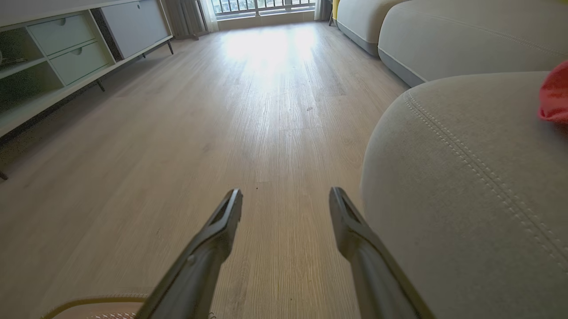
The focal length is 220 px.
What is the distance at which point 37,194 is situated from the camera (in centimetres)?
76.5

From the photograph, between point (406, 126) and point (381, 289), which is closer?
point (381, 289)

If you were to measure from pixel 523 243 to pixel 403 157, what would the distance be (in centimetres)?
14.6

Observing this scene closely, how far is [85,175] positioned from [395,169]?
105.1 cm

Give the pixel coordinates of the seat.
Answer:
[466,177]

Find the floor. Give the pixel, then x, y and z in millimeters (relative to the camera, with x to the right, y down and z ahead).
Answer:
[222,111], at (-311, -242, 1112)

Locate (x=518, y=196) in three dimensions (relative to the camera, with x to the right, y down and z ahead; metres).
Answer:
(0.177, 0.028, 0.159)

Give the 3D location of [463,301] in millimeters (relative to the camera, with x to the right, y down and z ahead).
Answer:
(152, 120, 178)

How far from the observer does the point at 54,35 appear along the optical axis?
1.047 meters

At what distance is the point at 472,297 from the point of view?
0.171 meters

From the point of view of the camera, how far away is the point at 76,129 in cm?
114.1

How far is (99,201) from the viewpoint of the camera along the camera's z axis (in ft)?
2.300

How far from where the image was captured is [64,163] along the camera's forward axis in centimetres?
90.4

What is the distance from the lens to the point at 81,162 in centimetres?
88.8

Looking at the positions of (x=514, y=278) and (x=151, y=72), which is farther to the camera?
(x=151, y=72)

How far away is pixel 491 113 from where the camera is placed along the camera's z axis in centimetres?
21.6

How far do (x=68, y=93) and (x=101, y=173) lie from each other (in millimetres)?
665

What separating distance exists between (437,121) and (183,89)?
1.498m

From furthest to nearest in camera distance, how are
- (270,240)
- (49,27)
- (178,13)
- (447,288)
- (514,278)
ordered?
(178,13) > (49,27) > (270,240) > (447,288) > (514,278)
